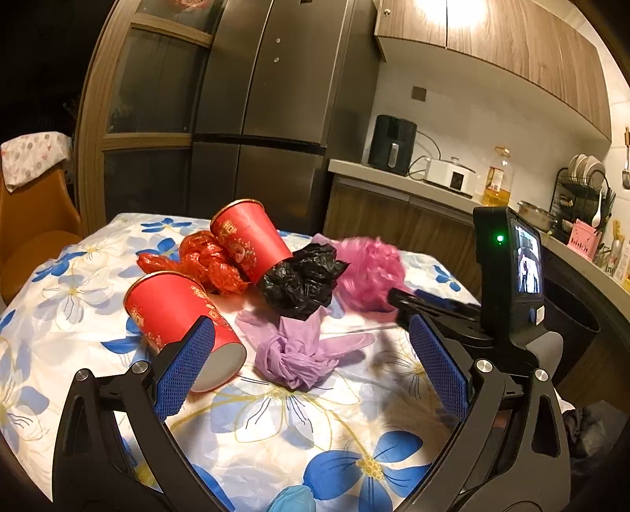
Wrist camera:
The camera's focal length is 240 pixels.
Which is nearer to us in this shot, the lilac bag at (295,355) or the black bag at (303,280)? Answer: lilac bag
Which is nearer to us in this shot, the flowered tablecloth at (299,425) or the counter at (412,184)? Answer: flowered tablecloth
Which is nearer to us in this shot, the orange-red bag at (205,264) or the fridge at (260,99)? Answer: orange-red bag
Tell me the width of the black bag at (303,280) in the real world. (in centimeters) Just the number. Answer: 5.8
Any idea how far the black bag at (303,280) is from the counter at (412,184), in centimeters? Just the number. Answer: 73.7
